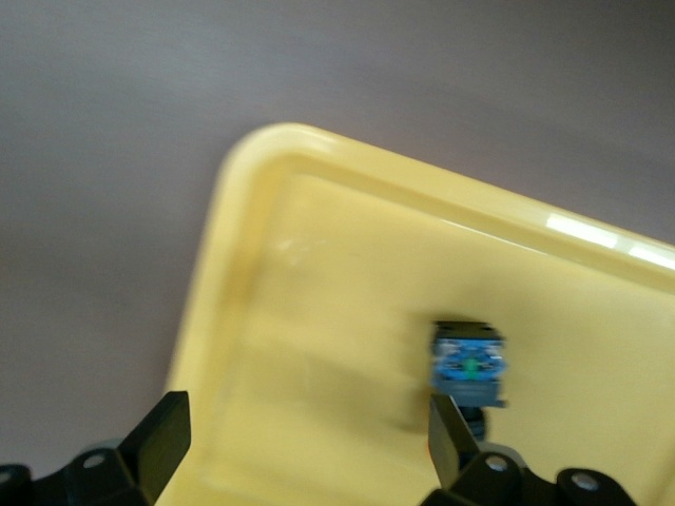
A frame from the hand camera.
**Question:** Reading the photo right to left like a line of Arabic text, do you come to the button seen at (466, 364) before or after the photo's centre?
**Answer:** before

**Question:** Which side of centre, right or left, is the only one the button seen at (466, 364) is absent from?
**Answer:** left

